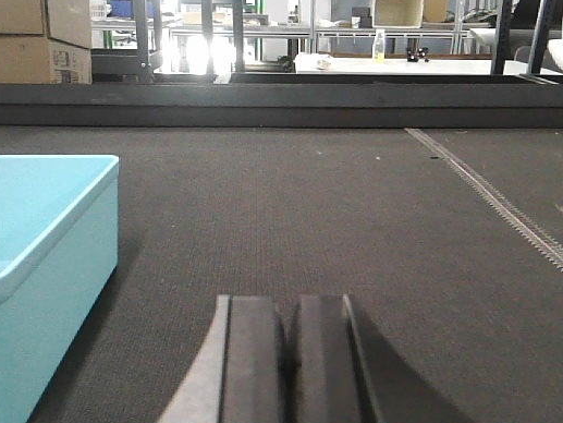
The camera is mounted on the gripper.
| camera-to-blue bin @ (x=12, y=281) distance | 11.0 inches |
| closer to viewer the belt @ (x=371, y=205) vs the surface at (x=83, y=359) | the surface at (x=83, y=359) |
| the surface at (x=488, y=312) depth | 16.9 inches |
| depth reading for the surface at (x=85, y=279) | 15.7 inches |
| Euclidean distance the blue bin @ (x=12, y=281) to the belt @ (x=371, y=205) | 17.2 inches |
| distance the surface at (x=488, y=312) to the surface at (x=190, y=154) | 20.8 inches |
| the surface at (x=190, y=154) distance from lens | 32.7 inches |
